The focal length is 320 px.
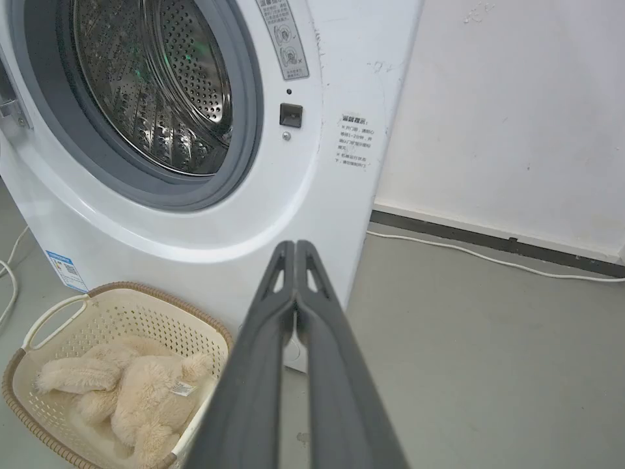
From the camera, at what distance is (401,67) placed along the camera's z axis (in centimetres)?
25.0

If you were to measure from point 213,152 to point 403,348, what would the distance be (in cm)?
53.1

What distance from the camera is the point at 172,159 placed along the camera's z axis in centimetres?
50.6

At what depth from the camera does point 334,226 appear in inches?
13.99

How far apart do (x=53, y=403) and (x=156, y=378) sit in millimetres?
143

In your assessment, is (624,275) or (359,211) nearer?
(359,211)

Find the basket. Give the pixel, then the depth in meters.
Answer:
(36, 326), 0.436 meters

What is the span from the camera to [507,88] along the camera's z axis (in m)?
0.686

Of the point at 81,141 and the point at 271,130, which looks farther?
the point at 81,141

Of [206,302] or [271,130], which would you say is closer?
[271,130]

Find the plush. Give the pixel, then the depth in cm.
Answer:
[133, 391], 42.4 cm

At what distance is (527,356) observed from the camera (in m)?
0.682

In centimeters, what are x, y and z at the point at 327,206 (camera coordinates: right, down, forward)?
(1.4, -3.0, 34.3)

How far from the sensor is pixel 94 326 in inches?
20.93

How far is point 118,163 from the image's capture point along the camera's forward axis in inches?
18.35

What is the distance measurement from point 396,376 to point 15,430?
2.196 feet

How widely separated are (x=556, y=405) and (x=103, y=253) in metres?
0.868

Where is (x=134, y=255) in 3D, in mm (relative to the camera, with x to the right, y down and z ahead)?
(-292, 33, 501)

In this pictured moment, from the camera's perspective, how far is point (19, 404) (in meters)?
0.364
